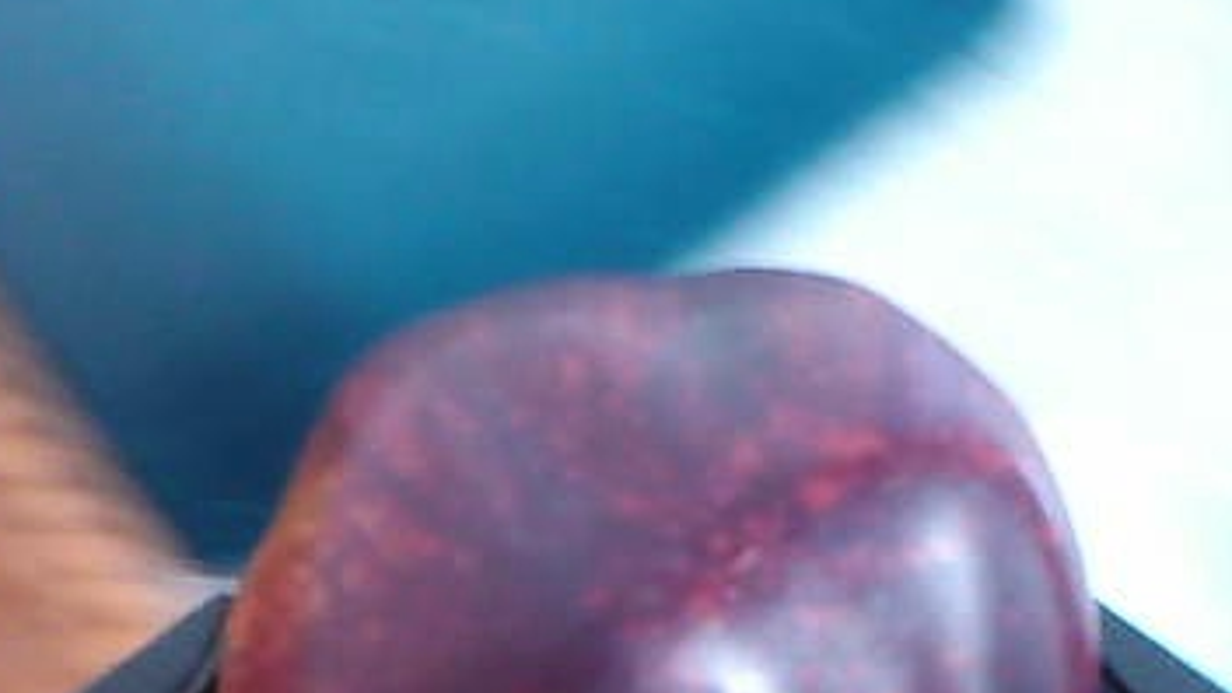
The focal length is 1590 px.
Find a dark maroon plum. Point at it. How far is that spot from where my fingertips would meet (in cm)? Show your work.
Where the fingertips would meet: pixel (662, 632), depth ≈ 12.3 cm
Dark maroon plum: pixel (659, 684), depth ≈ 8.3 cm
Forward = object depth - fingertip depth = 8.3 - 12.3 = -4.0 cm
Right of the fingertips ≈ 0.0 cm
Down from the fingertips ≈ -0.7 cm
Straight-line distance = sqrt(forward^2 + right^2 + down^2) = sqrt((-4.0)^2 + 0.0^2 + (-0.7)^2) = 4.1 cm
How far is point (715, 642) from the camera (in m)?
0.084
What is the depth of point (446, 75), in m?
0.375
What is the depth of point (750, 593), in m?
0.086
